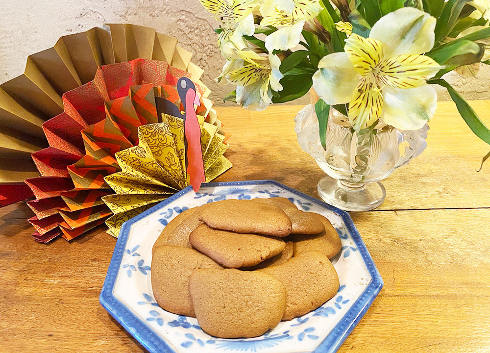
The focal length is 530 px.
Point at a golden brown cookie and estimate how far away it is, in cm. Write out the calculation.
Position in the image: (236, 302)
Edge pixels: (190, 296), (283, 308)
Apparent size = sqrt((283 - 190)**2 + (308 - 296)**2) = 94 px
Real size ~ 7.3 cm
Depth = focal length * real size / apparent size = 530 * 7.3 / 94 = 41.2 cm
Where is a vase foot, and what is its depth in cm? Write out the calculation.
Position in the image: (351, 194)
Edge pixels: (317, 189), (384, 198)
Apparent size = sqrt((384 - 317)**2 + (198 - 189)**2) = 68 px
Real size ~ 7.2 cm
Depth = focal length * real size / apparent size = 530 * 7.2 / 68 = 56.1 cm
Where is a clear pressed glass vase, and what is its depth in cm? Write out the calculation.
Position in the image: (356, 157)
Edge pixels: (301, 147), (409, 161)
Apparent size = sqrt((409 - 301)**2 + (161 - 147)**2) = 109 px
Real size ~ 10.6 cm
Depth = focal length * real size / apparent size = 530 * 10.6 / 109 = 51.5 cm
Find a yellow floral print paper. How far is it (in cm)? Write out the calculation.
Position in the image: (159, 168)
Edge pixels: (107, 205), (216, 127)
Apparent size = sqrt((216 - 107)**2 + (205 - 127)**2) = 134 px
Real size ~ 13.8 cm
Depth = focal length * real size / apparent size = 530 * 13.8 / 134 = 54.6 cm
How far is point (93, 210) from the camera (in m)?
0.534
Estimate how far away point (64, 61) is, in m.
0.511
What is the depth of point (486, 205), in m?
0.548
